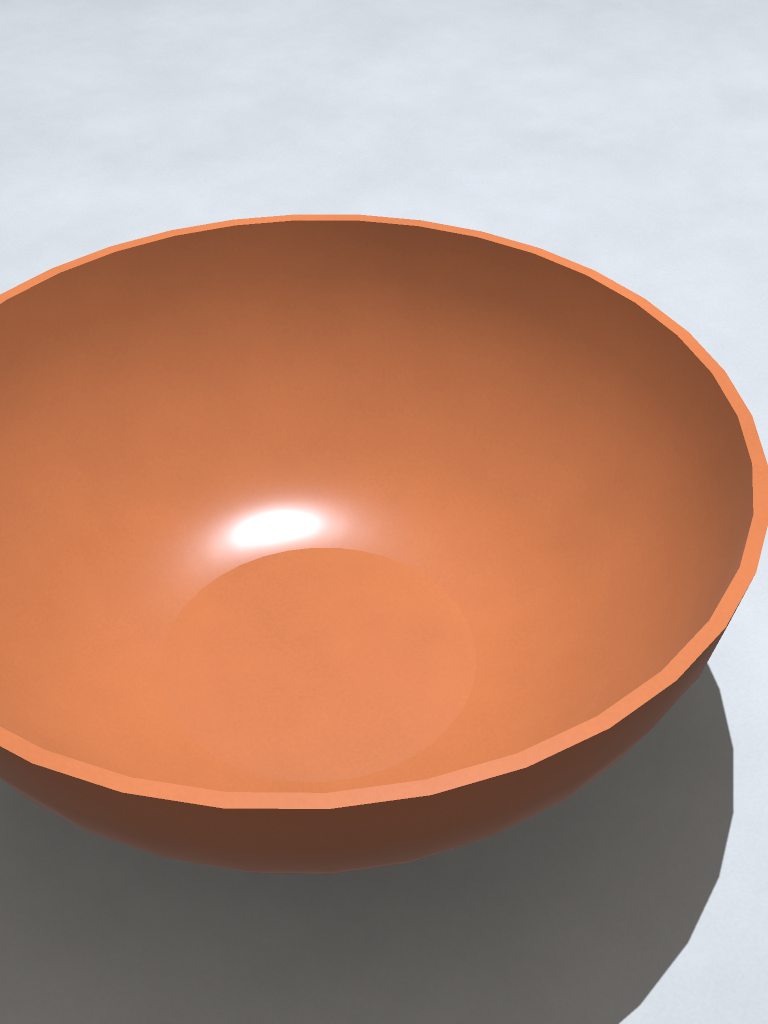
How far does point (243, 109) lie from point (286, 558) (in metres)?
0.267

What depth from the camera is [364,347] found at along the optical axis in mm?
348

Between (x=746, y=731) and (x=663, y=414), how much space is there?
7.3cm

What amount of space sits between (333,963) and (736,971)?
3.01 inches

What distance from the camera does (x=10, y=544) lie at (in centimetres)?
30.7

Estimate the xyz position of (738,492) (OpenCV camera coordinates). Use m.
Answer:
(0.070, -0.004, 0.269)

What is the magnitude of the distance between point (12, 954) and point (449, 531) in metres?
0.143

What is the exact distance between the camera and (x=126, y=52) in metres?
0.582

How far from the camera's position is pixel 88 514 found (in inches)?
12.83

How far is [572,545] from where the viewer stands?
0.319 meters

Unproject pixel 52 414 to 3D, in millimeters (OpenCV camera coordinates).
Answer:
(-79, -23, 324)

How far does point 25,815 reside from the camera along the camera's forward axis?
28.4cm

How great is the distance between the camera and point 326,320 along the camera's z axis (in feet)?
1.139

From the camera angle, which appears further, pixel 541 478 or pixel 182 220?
pixel 182 220

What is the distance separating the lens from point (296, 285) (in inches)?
13.55

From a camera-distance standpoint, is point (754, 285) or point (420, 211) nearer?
point (754, 285)

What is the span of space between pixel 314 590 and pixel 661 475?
87mm

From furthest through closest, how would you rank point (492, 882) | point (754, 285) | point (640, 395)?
point (754, 285) > point (640, 395) > point (492, 882)

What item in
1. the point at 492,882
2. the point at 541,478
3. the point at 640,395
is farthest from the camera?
the point at 541,478

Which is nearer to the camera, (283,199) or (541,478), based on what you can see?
(541,478)

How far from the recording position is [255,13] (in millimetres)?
614

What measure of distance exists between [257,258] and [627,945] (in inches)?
7.26

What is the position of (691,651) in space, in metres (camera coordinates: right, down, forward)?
(0.051, 0.023, 0.226)
